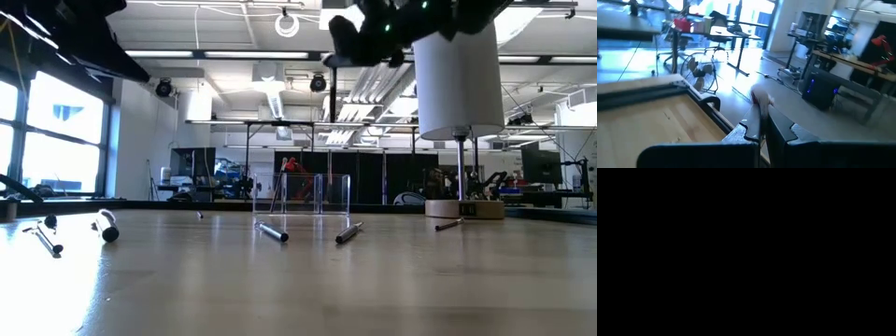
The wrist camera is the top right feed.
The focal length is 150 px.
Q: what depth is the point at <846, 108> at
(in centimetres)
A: 286.7 cm.
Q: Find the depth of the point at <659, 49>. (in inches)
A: 123.6 in.
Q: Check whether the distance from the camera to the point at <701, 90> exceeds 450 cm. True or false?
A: False.
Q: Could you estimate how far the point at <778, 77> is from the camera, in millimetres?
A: 3483 mm.
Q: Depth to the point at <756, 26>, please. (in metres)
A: 4.888 m.
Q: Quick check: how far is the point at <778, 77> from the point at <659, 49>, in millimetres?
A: 2590 mm.
